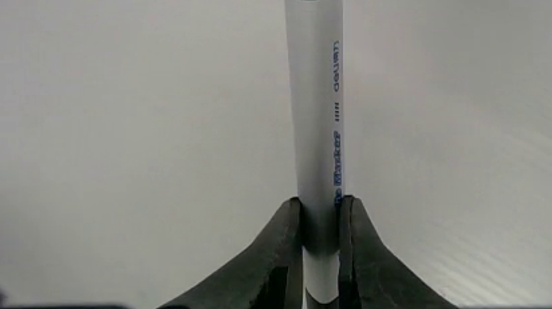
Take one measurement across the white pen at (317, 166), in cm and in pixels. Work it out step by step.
True size ≈ 1.1 cm
Endpoints: (297, 166), (342, 166)
Apparent size = 342 − 297 = 45 px
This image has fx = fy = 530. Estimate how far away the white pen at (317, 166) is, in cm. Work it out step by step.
Distance = focal length × true size / apparent size = 530 × 1.1 / 45 = 13.0 cm
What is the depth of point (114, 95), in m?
0.33
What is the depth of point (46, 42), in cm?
34.1
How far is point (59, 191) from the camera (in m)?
0.35
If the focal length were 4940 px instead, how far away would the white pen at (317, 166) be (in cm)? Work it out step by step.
Distance = focal length × true size / apparent size = 4940 × 1.1 / 45 = 120.8 cm
